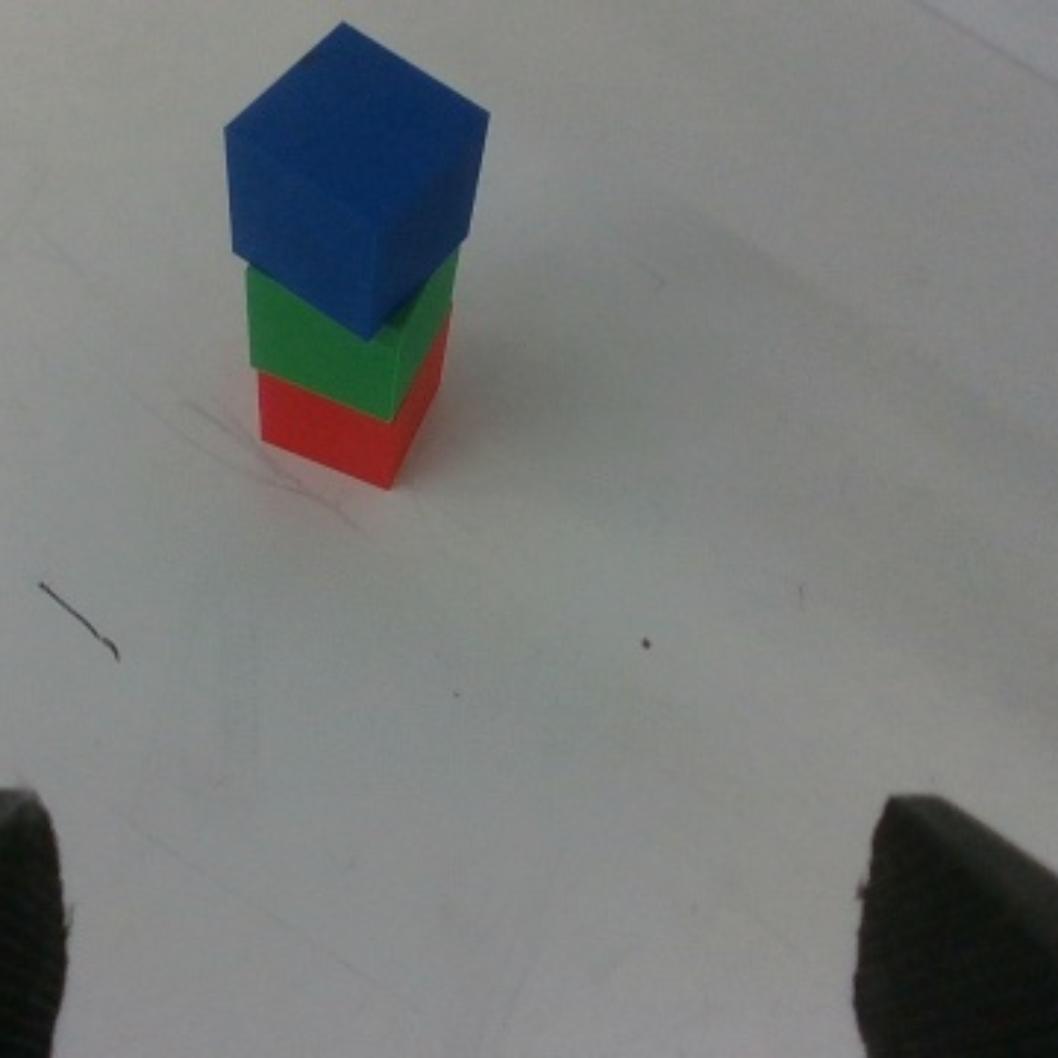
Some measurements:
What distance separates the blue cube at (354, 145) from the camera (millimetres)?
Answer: I'd say 351 millimetres.
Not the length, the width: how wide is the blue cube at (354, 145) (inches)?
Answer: About 2.7 inches across.
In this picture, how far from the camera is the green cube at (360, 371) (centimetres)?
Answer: 41.0 centimetres, roughly.
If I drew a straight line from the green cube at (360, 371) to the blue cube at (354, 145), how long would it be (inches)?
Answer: roughly 3.1 inches
